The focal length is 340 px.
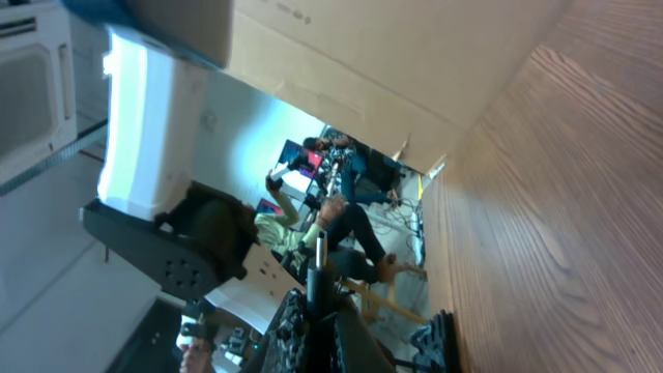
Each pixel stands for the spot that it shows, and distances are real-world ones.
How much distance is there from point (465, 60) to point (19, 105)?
2.599 meters

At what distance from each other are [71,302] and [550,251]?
16.809ft

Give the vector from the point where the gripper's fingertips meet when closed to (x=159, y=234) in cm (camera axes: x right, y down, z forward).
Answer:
(-14.2, 0.7, 18.6)

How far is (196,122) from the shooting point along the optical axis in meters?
0.270

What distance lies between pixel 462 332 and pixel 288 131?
3607 millimetres

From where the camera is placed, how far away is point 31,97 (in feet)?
6.921

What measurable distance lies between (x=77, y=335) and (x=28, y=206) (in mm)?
1601

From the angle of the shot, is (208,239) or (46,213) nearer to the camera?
(208,239)

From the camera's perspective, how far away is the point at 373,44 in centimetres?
71.1

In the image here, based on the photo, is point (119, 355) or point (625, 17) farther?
point (119, 355)

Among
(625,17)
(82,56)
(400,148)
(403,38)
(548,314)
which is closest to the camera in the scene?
(548,314)

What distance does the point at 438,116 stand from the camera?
776 millimetres

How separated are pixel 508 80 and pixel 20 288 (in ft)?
16.164

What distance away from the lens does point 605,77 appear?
0.453 metres

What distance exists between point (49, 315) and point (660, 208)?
204.12 inches

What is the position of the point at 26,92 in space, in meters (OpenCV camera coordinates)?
(-1.874, -0.572, 2.068)

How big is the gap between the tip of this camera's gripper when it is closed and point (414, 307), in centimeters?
263.0

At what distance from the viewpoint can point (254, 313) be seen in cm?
33.2

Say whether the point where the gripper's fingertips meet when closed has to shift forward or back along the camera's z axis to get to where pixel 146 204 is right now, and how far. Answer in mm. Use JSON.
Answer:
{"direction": "forward", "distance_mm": 183}

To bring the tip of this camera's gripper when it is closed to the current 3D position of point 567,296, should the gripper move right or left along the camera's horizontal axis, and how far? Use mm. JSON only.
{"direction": "right", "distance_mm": 259}

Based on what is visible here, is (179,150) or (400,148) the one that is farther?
(400,148)

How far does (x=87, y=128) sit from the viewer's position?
10.693ft

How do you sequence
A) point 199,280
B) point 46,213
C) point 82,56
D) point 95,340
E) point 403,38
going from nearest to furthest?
1. point 199,280
2. point 403,38
3. point 82,56
4. point 46,213
5. point 95,340

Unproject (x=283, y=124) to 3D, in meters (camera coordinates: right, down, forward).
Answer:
(-0.522, -0.698, 3.910)

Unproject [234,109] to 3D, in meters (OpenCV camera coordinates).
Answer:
(-1.083, -0.875, 3.885)

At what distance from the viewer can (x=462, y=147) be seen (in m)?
0.779

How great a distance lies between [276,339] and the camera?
0.065m
